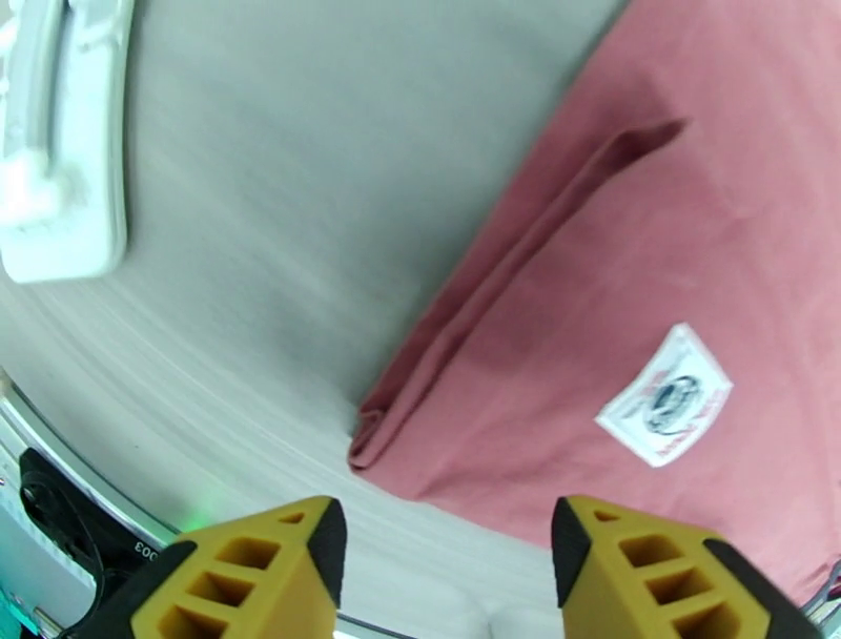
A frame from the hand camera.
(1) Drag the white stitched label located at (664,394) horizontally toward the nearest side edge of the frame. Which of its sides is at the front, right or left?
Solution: right
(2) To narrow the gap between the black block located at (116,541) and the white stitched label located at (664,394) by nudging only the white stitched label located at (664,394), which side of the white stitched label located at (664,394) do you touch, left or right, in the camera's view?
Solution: right
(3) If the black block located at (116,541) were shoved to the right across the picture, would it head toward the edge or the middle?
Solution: the middle
